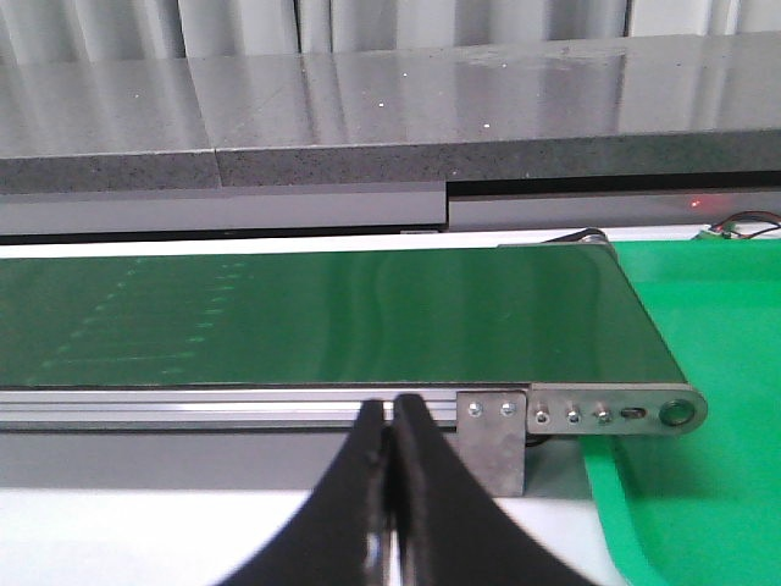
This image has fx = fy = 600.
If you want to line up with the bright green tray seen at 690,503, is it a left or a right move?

right

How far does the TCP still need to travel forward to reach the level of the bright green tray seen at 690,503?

14.8 cm

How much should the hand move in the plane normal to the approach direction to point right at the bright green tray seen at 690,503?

right by 14.8 cm, then down by 14.1 cm

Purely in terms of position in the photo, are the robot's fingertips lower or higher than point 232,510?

higher

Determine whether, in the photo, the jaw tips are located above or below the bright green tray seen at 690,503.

above

